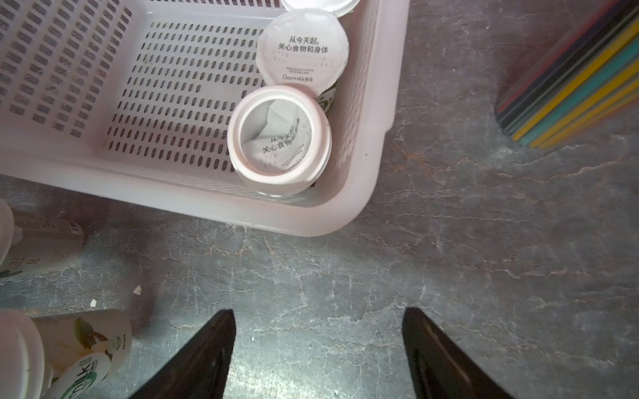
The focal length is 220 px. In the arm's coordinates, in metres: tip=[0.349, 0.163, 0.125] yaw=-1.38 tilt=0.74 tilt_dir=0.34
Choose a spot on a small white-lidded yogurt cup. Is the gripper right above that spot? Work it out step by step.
Small white-lidded yogurt cup: pixel (280, 171)
Spot straight below the gripper: (333, 290)
Gap right in the picture ≈ -0.029 m
Gap up in the picture ≈ 0.078 m
Picture right, in the arm's axes = (cos(yaw), sin(yaw)) = (cos(-1.38), sin(-1.38)) = (0.190, -0.982)
Picture up, in the arm's axes = (-sin(yaw), cos(yaw)) = (0.982, 0.190)
Move = gap right × picture right + gap up × picture up = -0.029 × (0.190, -0.982) + 0.078 × (0.982, 0.190) = (0.071, 0.043) m
New position = tip + move = (0.349, 0.163) + (0.071, 0.043) = (0.420, 0.206) m
Length of the move = √(0.071² + 0.043²) = 0.083 m
Lined up (within 0.02 m)? 0.083 ≥ 0.02, so no
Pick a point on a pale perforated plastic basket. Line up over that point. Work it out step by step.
Pale perforated plastic basket: pixel (127, 78)
Spot straight below the gripper: (333, 290)
Gap right in the picture ≈ -0.251 m
Gap up in the picture ≈ 0.224 m
Picture right, in the arm's axes = (cos(yaw), sin(yaw)) = (cos(-1.38), sin(-1.38)) = (0.190, -0.982)
Picture up, in the arm's axes = (-sin(yaw), cos(yaw)) = (0.982, 0.190)
Move = gap right × picture right + gap up × picture up = -0.251 × (0.190, -0.982) + 0.224 × (0.982, 0.190) = (0.172, 0.289) m
New position = tip + move = (0.349, 0.163) + (0.172, 0.289) = (0.521, 0.452) m
Length of the move = √(0.172² + 0.289²) = 0.336 m
Lined up before moving (within 0.02 m)? 0.336 ≥ 0.02, so no
